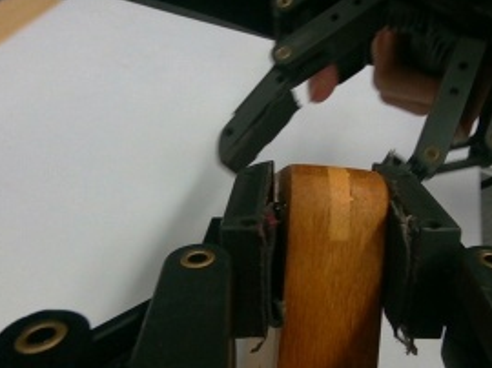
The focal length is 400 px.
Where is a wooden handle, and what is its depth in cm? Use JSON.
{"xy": [330, 266], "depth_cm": 8.4}
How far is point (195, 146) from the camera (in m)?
0.35
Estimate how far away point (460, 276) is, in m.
0.07
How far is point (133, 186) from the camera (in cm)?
31.9
